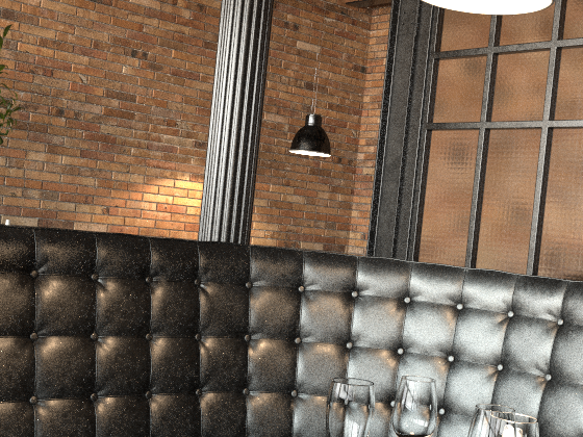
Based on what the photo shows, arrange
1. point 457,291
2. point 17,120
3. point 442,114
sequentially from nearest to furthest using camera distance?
point 457,291
point 442,114
point 17,120

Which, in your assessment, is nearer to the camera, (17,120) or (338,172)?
(17,120)

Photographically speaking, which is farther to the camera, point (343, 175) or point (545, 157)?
point (343, 175)

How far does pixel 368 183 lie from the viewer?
9.13 meters

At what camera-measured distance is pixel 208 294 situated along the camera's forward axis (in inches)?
117

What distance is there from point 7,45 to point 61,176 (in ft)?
3.43

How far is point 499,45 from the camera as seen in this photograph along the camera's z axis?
3656mm

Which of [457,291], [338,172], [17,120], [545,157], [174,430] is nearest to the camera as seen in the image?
[174,430]

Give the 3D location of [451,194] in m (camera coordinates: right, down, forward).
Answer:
(0.66, -0.10, 3.79)

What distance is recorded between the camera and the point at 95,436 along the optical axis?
2.69 metres

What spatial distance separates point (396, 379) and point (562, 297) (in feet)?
2.02

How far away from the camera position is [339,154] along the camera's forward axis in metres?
9.15

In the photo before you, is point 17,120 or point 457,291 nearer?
point 457,291

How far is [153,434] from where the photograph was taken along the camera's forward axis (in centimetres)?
280

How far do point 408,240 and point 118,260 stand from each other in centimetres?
151

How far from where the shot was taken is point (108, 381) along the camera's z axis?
8.97 feet

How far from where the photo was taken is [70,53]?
7.44m

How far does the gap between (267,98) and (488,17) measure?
16.3 feet

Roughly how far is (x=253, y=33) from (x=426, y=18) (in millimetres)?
827

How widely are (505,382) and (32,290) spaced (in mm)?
1432

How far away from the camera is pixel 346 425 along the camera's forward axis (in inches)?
75.9

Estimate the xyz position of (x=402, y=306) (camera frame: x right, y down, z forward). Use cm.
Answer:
(37, 30, 307)

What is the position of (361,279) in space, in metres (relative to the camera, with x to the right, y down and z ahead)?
(0.24, 0.21, 3.11)
